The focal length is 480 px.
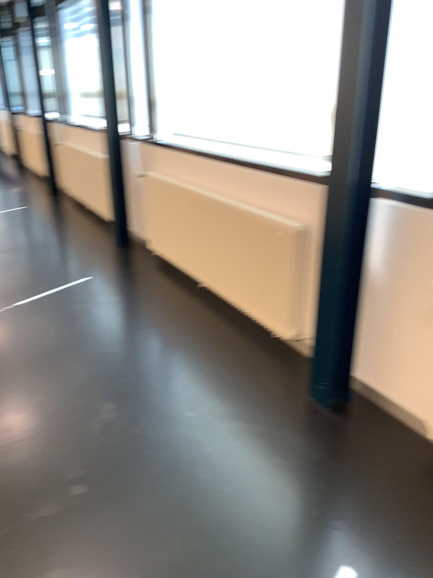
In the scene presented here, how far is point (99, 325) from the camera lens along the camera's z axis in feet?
11.3

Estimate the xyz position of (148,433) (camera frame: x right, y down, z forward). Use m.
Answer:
(-0.33, 0.74, 2.36)

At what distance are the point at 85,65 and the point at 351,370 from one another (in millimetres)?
3849

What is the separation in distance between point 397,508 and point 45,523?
4.60ft

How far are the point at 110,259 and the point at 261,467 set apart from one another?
3.01 meters

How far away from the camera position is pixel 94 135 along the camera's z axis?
4.82 metres

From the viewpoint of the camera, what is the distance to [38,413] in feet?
8.23

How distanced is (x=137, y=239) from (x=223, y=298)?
4.96 ft

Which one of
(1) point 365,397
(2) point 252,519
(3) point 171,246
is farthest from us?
(3) point 171,246

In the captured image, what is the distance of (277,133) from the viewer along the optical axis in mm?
2195

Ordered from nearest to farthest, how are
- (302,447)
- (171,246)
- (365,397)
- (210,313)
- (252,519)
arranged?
1. (252,519)
2. (302,447)
3. (365,397)
4. (210,313)
5. (171,246)

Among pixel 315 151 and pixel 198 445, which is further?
pixel 198 445

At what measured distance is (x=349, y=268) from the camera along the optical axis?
7.92 ft

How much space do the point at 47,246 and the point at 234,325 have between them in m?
2.55

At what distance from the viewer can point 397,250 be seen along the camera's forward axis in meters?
2.16

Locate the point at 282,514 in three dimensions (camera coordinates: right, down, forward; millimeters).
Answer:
(263, 920, 1899)

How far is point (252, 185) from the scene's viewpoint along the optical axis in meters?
3.01

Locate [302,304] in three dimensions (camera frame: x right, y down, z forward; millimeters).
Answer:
(426, 109, 2355)

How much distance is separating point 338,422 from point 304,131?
1.43m

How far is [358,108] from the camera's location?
207 cm

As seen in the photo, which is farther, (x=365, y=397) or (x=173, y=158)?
(x=173, y=158)

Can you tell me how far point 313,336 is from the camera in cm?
243
